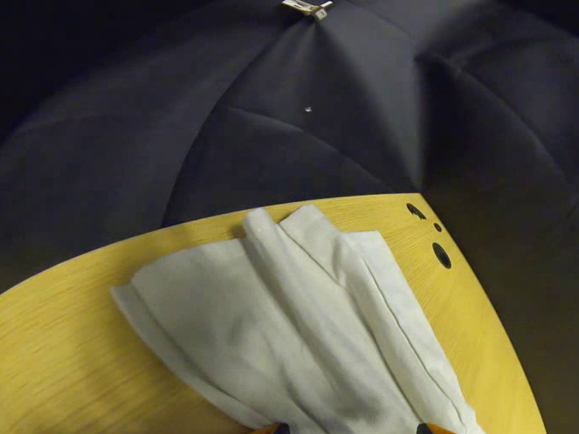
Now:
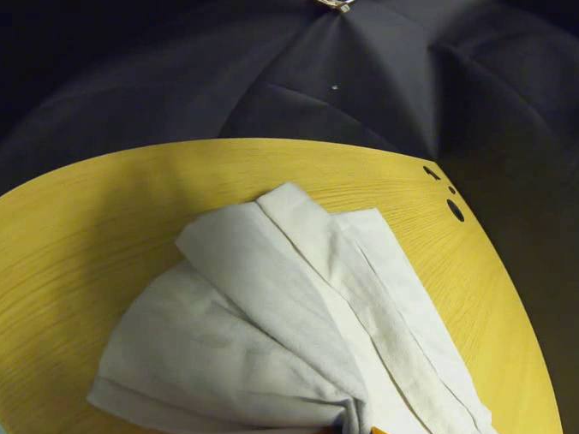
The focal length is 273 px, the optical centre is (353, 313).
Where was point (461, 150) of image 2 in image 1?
[449, 179]
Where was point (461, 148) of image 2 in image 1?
[449, 177]
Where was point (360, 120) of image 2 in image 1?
[337, 148]
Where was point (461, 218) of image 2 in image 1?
[447, 264]
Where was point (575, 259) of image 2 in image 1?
[568, 300]
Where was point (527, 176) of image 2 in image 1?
[522, 211]
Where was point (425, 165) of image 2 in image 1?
[408, 202]
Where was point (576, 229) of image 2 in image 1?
[573, 270]
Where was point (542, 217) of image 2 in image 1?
[536, 256]
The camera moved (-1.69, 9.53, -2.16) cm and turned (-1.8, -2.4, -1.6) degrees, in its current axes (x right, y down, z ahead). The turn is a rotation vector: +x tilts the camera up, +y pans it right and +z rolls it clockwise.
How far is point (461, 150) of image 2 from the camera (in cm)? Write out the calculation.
Same point in image 1: (449, 179)
Lens distortion: too large to triangulate
Depth ≈ 46.3 cm
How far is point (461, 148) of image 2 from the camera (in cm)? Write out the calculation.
Same point in image 1: (449, 177)
Lens distortion: too large to triangulate
Depth ≈ 45.9 cm
